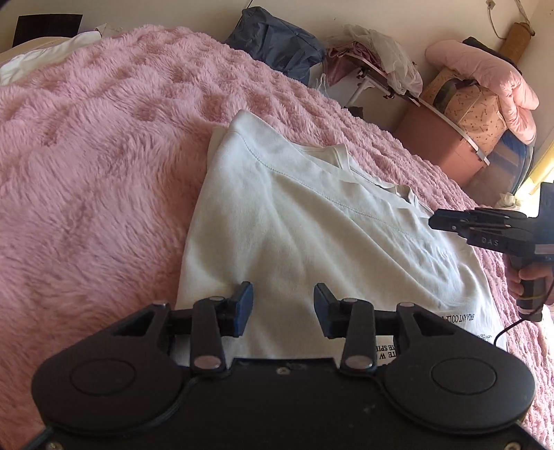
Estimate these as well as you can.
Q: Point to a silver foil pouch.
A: no silver foil pouch in this image
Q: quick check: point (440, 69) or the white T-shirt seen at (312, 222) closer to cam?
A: white T-shirt seen at (312, 222)
